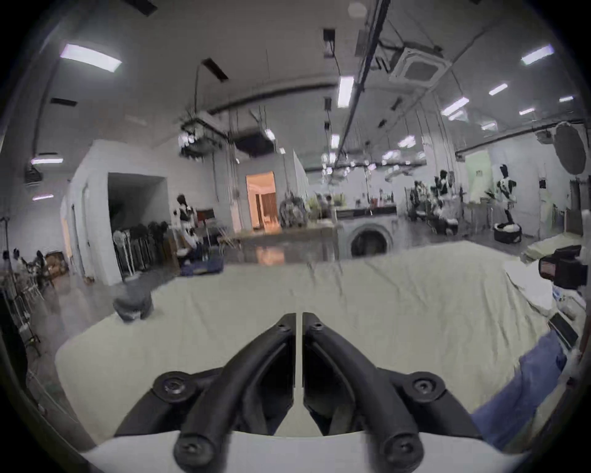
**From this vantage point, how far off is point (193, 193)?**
5.03 m.

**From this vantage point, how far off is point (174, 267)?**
3.29 m.

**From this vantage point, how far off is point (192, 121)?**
3.44 m.

